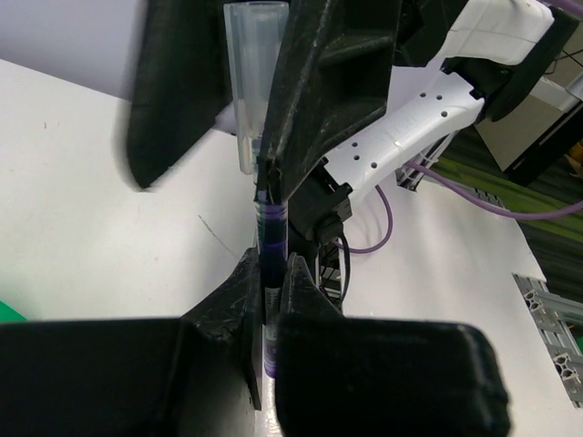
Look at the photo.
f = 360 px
### So is the point at (577, 344) further from the camera than 50 in, would you say? Write 1 for yes and 0 for no.
0

### Is the point at (66, 299) less than 9.5 in from the camera? Write 1 for yes and 0 for no.
0

### Can you tell if the point at (438, 150) is more than 10 in away from the camera? Write 1 for yes and 0 for no.
1

### Given 200 in, is the point at (468, 144) nearer the camera than that? Write 1 for yes and 0 for no.
1

### So how far away from us is the point at (113, 52) in this picture? I need it in inches.
The point at (113, 52) lies at roughly 23.8 in from the camera.

### Taking 8 in as the threshold, is the point at (30, 115) beyond it from the camera? Write 1 for yes and 0 for no.
1

